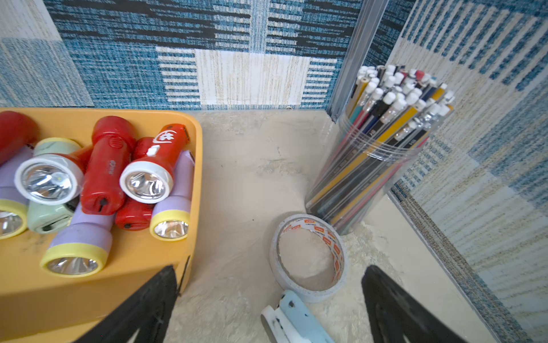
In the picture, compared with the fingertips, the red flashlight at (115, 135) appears higher.
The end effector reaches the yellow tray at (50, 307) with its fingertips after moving 21 cm left, 10 cm down and 4 cm forward.
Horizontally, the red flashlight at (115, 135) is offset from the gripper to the left.
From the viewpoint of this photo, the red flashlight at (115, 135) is 24 cm away.
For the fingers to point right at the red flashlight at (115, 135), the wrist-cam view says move up.
